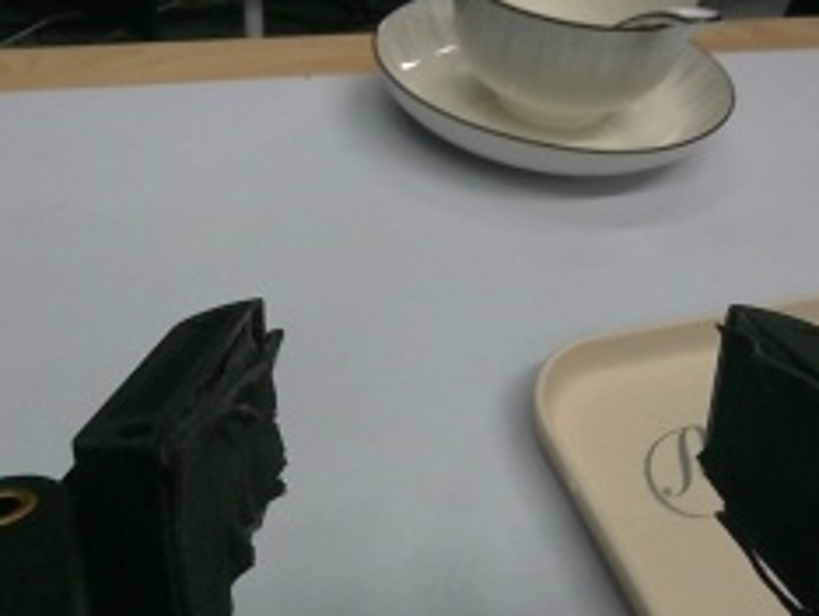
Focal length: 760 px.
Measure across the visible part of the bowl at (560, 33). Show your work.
Physical size ≈ 10.0 cm
Edges: (460, 33), (691, 33)
Apparent size = 691 − 460 = 231 px
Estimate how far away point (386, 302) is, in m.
0.282
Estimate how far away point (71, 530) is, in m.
0.065
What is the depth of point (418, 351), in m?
0.265
